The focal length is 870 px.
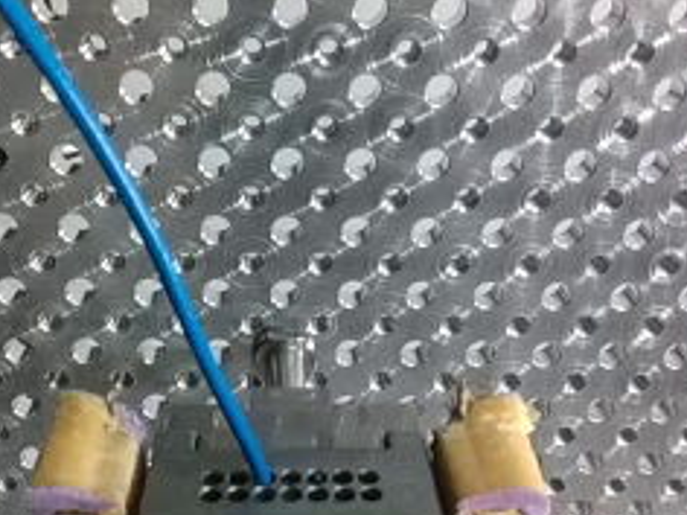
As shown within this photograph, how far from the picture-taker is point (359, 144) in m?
0.243

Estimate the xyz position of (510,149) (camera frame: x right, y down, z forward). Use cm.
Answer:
(4.6, -3.0, 24.8)

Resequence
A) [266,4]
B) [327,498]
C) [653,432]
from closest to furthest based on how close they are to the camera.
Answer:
[327,498] → [266,4] → [653,432]

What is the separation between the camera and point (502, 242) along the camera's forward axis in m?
0.259

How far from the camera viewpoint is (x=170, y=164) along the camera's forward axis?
240 mm

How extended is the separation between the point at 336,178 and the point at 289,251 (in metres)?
0.025

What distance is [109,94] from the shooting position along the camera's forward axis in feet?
0.753

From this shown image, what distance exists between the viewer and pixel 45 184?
0.780 feet

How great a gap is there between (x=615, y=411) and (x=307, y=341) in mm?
104

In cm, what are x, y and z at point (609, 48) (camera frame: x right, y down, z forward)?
(6.9, -5.4, 23.9)

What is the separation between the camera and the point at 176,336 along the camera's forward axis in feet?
0.859

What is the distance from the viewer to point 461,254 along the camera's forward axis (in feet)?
0.852

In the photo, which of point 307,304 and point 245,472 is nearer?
point 245,472

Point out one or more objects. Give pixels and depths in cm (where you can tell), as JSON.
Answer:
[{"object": "short metal post", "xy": [286, 356], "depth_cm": 25.6}, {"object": "dark connector block", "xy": [286, 461]}, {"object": "thin blue cable", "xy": [123, 190]}]

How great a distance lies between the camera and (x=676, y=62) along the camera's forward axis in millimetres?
242

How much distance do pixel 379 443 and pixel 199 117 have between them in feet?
0.413

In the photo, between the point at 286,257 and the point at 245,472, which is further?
the point at 286,257

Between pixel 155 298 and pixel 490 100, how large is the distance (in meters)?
0.110
